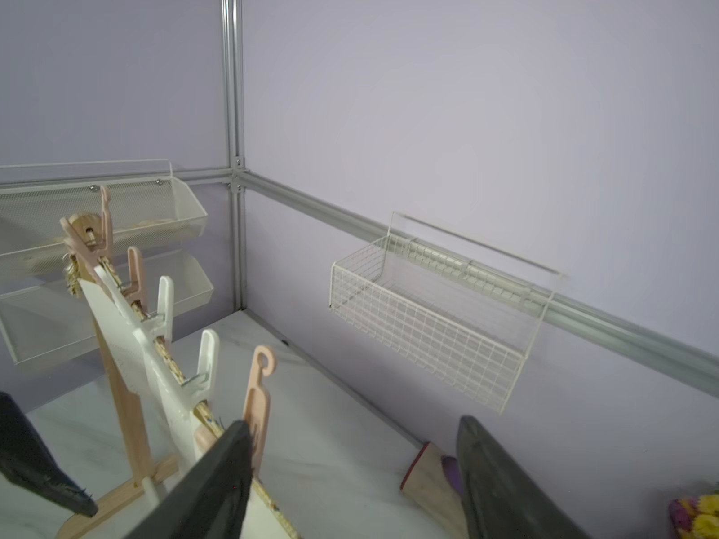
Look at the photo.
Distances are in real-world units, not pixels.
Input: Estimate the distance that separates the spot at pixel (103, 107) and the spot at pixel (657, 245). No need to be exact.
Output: About 88 centimetres
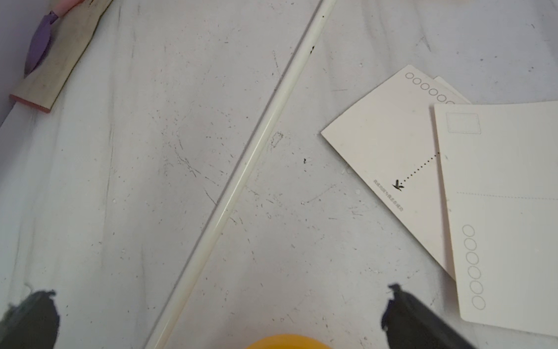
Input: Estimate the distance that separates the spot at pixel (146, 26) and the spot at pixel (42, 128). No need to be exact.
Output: About 20 centimetres
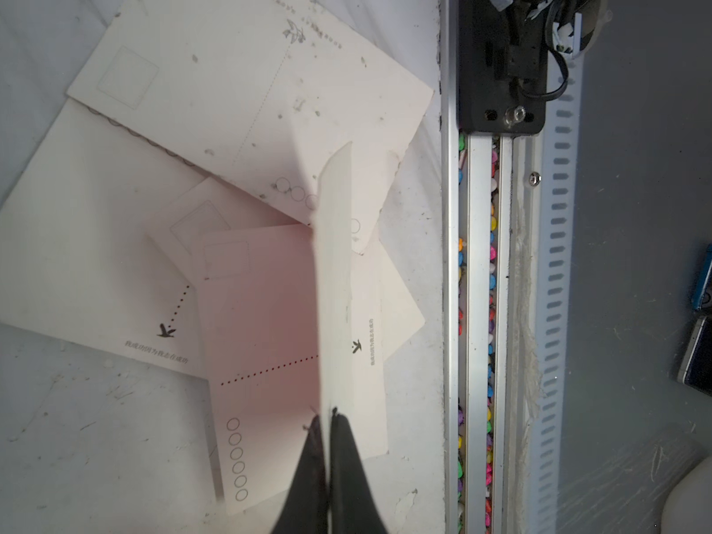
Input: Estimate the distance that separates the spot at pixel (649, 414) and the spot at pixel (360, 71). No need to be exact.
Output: About 46 centimetres
